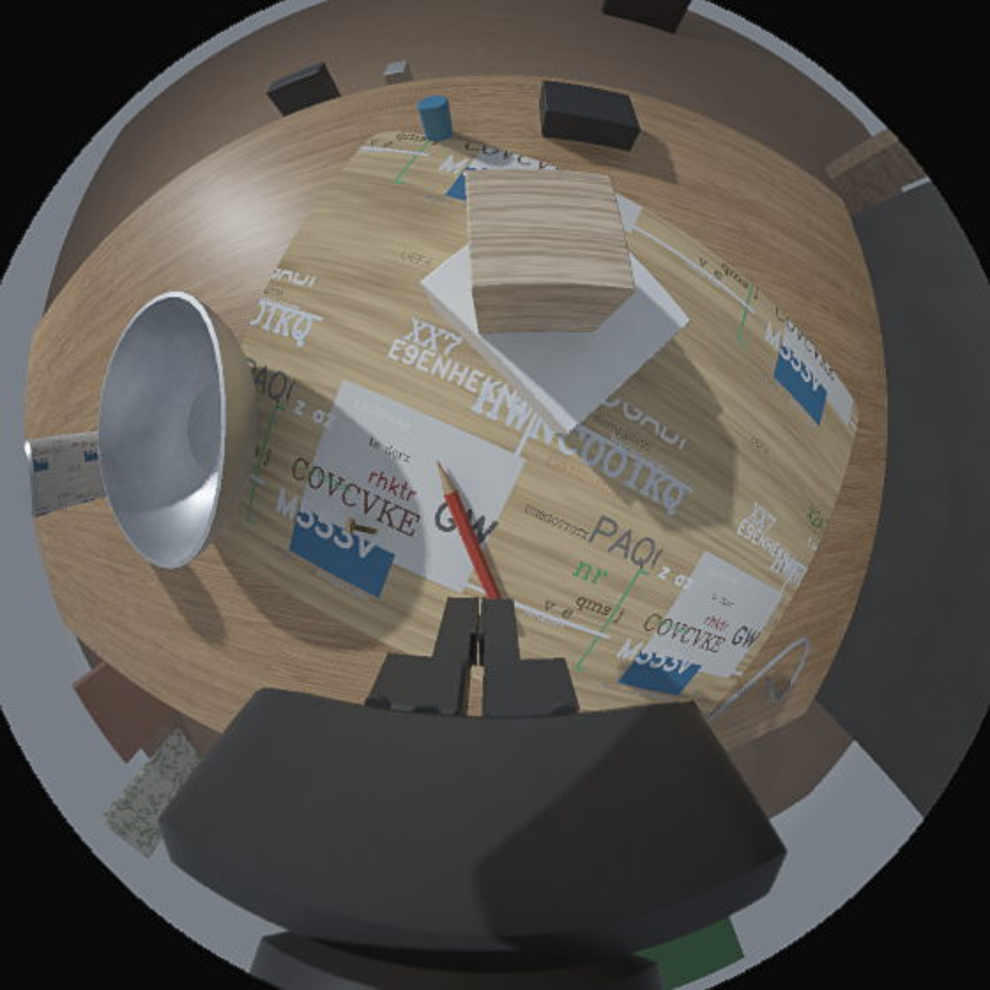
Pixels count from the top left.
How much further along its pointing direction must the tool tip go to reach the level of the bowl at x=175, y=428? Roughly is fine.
3 inches
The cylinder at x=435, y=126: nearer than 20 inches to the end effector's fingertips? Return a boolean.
True
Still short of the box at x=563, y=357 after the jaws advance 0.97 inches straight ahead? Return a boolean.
True
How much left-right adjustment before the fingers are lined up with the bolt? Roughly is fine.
Left: 3 inches
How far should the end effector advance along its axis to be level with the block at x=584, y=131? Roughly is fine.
3 inches
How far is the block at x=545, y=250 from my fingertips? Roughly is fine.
5 inches
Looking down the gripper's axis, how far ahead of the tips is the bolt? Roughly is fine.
3 inches
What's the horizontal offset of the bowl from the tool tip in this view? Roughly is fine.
Left: 10 inches
